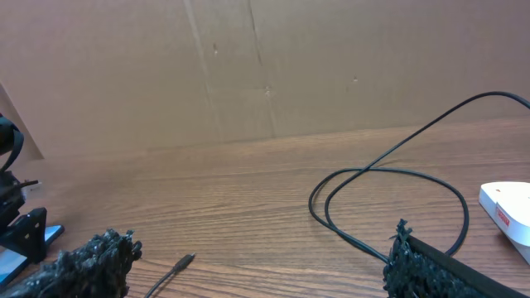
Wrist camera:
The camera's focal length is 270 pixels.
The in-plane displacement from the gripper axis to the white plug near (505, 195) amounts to 11 in to the right and 4 in down.
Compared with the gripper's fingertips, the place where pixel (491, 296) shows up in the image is lower.
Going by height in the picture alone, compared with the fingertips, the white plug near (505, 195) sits higher.
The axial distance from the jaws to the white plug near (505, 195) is 7 in.
